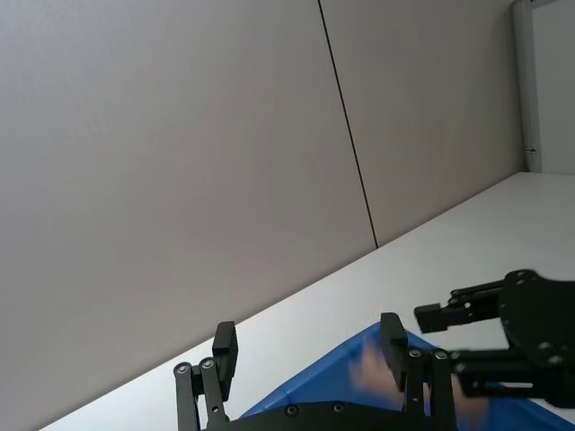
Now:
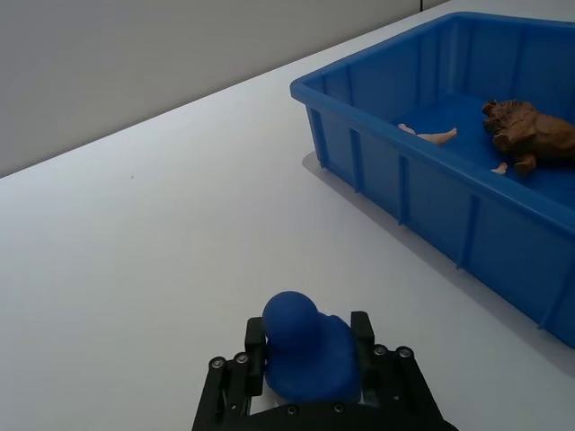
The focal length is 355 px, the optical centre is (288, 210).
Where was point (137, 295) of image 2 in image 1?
out of view
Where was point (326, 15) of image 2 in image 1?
[289, 269]
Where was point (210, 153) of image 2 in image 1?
out of view
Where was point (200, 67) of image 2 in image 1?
[174, 335]
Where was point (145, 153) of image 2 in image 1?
out of view
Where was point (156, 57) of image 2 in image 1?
[132, 336]
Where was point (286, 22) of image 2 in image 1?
[252, 283]
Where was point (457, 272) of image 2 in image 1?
out of view
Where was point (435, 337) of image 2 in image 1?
out of view
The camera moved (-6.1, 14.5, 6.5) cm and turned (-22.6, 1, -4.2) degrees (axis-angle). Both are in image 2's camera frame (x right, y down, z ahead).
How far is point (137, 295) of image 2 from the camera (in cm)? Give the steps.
Match in image 1: out of view, so can't triangulate
Estimated depth ≈ 23.7 cm
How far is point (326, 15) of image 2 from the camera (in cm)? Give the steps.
Match in image 1: (289, 269)
Lens distortion: small
Corrected for the turn = (289, 269) rotated by (22.6, -1, 4.2) degrees = (284, 127)
Disparity in y = 127 - 15 = 112 px
Pixels from centre = 127 - 210 = -83 px
Depth = (focal length * move down - pixels from centre * move ahead) / disparity = (355 * 14.5 - (-83) * 6.5) / 112 = (5147.5 - (-539.5)) / 112 = 5687 / 112 = 50.8 cm
